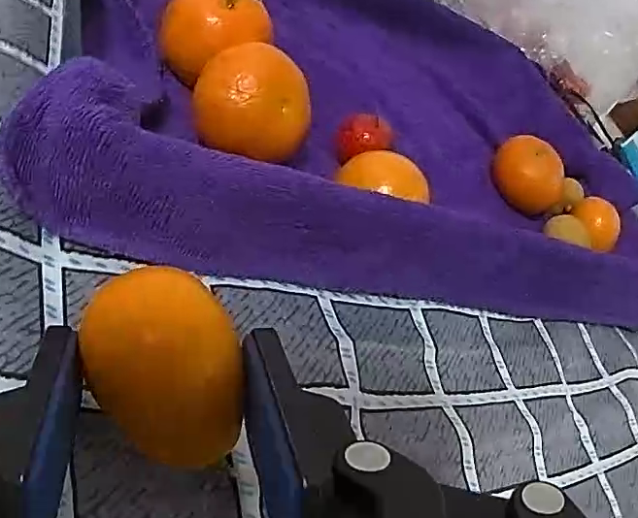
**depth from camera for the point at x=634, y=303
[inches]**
approx. 11.9 in

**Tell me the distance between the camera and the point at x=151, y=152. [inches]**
approx. 5.3 in

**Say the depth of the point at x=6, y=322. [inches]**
approx. 4.8 in

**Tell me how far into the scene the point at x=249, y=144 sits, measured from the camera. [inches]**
approx. 7.1 in

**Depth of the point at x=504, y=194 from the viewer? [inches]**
approx. 11.9 in

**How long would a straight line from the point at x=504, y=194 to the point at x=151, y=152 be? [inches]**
approx. 8.5 in

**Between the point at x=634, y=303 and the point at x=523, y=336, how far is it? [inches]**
approx. 4.1 in

